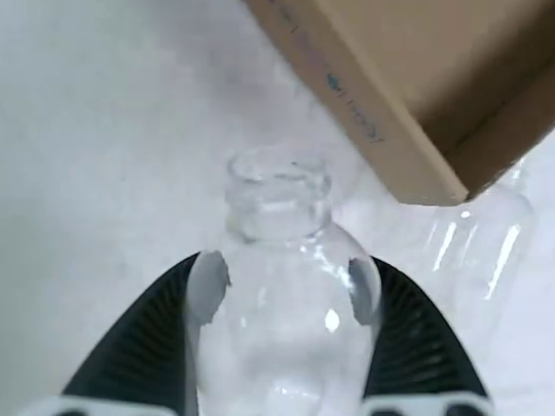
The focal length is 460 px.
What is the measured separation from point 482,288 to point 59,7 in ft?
0.803

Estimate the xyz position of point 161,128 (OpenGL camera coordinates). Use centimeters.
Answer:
(-5.2, 3.6, -21.3)

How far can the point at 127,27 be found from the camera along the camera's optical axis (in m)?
0.210

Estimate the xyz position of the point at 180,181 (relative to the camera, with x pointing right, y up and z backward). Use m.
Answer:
(-0.044, 0.012, -0.215)

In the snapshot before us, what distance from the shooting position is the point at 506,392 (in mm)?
249

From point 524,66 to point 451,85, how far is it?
0.044 m

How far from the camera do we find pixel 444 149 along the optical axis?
0.236 metres

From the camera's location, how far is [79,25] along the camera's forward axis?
20.9cm

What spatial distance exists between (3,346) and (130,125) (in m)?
0.113

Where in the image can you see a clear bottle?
(282, 328)

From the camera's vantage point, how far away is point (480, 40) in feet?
0.777

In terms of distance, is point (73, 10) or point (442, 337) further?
point (73, 10)

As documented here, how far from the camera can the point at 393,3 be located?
0.745ft

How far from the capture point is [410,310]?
0.107 m

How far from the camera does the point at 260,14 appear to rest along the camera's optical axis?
0.207 meters

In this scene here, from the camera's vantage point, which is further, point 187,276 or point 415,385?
point 187,276

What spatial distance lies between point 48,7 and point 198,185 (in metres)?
0.098

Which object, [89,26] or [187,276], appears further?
[89,26]
